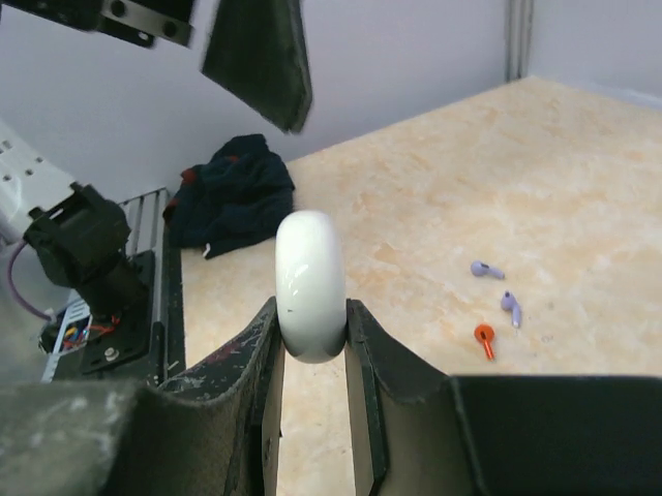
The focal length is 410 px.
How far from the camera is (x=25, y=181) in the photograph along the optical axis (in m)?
0.378

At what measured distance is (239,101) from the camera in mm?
703

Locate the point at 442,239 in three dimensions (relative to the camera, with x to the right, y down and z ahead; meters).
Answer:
(0.128, -0.014, 0.466)

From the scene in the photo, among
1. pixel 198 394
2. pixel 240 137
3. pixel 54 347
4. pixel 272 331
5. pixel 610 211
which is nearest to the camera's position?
pixel 198 394

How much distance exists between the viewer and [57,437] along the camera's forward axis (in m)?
0.031

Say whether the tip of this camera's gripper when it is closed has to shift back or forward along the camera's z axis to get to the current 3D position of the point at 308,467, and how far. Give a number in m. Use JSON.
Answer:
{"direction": "forward", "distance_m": 0.152}

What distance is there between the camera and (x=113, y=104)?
649mm

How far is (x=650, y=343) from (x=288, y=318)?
334 mm

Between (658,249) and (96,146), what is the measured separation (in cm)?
78.6

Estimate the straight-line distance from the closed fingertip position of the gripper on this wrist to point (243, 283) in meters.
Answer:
0.351

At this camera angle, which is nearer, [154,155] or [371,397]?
[371,397]

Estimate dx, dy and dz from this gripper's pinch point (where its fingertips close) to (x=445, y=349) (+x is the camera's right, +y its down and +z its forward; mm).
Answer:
(103, 66, 204)

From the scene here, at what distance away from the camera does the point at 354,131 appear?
2.607 ft

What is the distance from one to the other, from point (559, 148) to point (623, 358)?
347 mm

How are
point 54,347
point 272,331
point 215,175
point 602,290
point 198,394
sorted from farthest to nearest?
point 215,175, point 54,347, point 602,290, point 272,331, point 198,394

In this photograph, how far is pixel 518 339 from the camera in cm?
34.3

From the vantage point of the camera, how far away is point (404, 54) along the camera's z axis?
2.432 feet

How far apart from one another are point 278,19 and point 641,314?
0.369 m

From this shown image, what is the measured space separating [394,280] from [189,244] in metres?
0.292

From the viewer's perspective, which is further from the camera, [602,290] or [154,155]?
[154,155]

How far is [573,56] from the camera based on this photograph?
69.5 cm

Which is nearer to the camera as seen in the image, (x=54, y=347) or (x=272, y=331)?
(x=272, y=331)

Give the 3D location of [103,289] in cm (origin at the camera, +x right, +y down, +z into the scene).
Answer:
(-25.4, 4.3, 44.9)

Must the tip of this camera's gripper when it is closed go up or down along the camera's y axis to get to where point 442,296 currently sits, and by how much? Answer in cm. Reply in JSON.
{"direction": "down", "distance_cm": 2.4}

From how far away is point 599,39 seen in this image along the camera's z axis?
0.641m

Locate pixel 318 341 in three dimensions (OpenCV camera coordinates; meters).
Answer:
(-0.004, 0.026, 0.116)

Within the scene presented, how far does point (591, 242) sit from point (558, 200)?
7.9 cm
